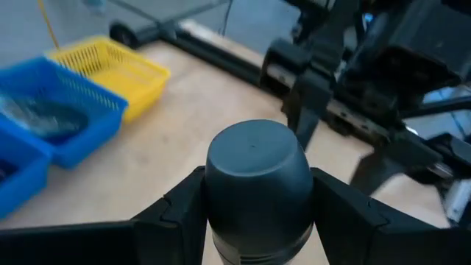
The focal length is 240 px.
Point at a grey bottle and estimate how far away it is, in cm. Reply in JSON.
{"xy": [257, 187], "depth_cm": 7.7}
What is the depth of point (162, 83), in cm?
40.8
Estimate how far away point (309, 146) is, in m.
0.475
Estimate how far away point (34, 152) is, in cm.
25.4
